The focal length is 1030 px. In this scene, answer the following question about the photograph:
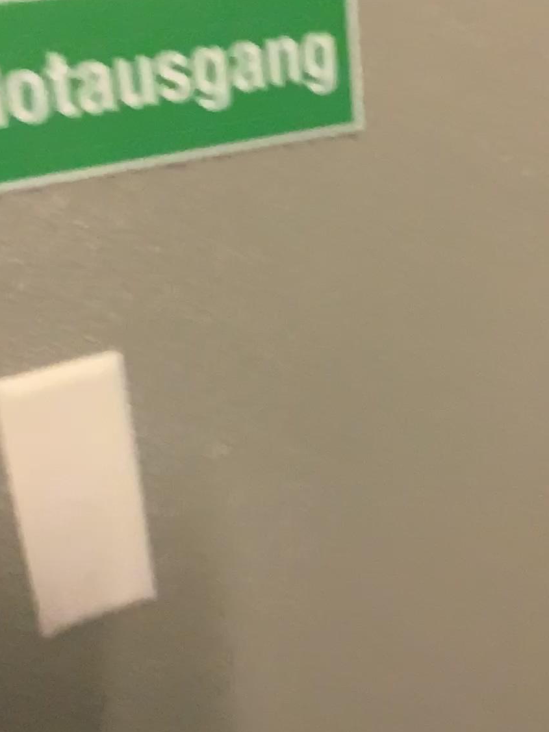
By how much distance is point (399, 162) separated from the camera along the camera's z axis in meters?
0.77

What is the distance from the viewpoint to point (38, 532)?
757 millimetres

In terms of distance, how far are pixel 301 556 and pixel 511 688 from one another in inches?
11.7

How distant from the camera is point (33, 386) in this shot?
716mm

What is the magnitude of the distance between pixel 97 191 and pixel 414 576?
45 centimetres

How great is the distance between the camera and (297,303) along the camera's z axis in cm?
78

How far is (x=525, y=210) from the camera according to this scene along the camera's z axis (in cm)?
82

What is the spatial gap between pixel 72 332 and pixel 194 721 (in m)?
0.36

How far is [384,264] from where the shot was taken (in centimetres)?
80

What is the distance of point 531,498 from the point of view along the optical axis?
0.94 m

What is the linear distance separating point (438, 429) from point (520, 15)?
34cm

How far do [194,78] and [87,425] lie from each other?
10.0 inches

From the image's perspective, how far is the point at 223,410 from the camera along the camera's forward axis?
0.79 metres

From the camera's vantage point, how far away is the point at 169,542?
0.80 meters

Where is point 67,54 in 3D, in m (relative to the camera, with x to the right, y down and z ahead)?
(-0.13, -0.20, 0.64)

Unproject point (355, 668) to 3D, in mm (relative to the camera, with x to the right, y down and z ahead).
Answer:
(73, 269, 939)

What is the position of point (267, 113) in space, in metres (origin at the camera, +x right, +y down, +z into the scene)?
(-0.01, -0.18, 0.72)
